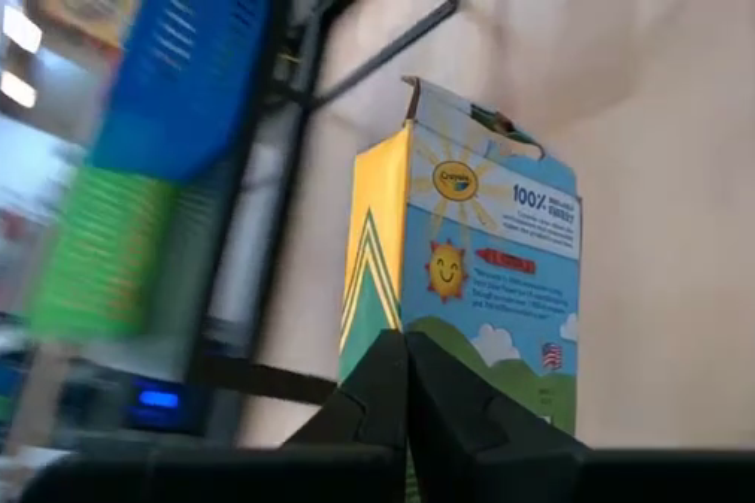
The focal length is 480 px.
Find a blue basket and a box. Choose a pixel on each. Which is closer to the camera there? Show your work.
Blue basket: at (193, 47), depth ≈ 22.4 cm
Box: at (464, 239), depth ≈ 11.6 cm
Comparison: 11.6 < 22.4
Answer: box
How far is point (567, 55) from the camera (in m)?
0.269
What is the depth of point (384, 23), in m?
0.472
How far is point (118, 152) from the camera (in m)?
0.254
